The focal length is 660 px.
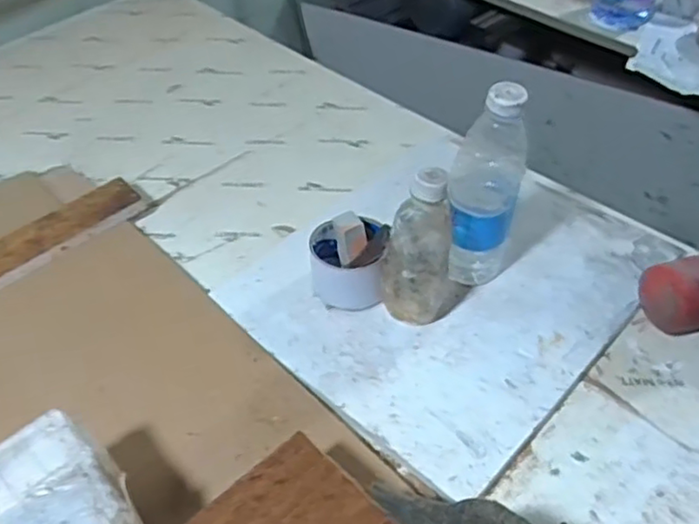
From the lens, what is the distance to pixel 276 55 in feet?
3.34

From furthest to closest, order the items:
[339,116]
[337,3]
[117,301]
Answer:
[337,3] → [339,116] → [117,301]

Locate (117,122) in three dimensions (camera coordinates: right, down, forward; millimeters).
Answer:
(-320, -193, 914)

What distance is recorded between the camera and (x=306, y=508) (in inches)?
18.06

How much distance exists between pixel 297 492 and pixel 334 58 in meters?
1.06

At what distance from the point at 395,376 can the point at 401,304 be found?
6.5 centimetres

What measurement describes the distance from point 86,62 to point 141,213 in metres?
0.39

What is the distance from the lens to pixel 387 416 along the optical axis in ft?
1.87

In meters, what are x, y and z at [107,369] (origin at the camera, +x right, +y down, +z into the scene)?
(-0.230, 0.102, 0.628)

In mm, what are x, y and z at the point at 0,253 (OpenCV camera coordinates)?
(-374, -9, 708)

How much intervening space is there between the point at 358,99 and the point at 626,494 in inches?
24.40

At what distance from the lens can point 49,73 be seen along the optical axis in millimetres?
1013

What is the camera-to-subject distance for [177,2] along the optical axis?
3.695ft

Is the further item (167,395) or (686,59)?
(686,59)

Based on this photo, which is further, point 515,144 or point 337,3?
point 337,3

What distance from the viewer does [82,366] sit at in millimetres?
629

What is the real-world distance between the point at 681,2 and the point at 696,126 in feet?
0.69

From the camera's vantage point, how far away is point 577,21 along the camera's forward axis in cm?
106.9

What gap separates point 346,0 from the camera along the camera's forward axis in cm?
146.4

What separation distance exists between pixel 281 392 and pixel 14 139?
57.6 centimetres

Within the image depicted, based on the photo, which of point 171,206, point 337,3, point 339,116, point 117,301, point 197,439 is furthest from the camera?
point 337,3

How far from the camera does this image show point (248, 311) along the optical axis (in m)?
0.66

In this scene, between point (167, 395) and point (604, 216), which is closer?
point (167, 395)
